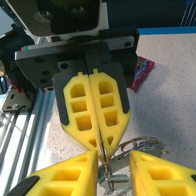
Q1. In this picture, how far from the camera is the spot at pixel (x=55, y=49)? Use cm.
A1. 12.9cm

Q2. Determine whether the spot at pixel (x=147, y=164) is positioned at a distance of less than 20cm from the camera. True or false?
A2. true

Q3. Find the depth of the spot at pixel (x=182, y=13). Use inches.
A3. 24.6in

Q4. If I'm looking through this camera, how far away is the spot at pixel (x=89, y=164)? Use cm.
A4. 7.4cm

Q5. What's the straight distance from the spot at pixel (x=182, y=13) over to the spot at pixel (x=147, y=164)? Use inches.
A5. 29.2in

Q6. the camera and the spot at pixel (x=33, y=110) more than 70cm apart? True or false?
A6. false

